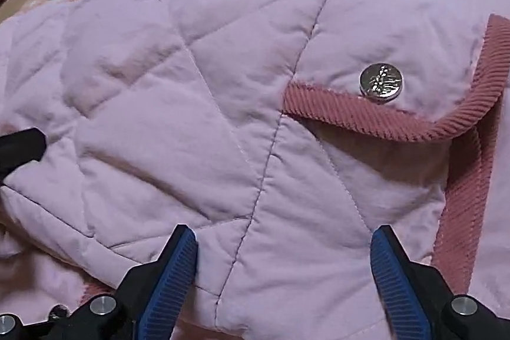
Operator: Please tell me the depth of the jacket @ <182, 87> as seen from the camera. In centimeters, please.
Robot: 14.0
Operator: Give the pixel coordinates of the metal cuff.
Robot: not visible
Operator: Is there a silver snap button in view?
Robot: yes
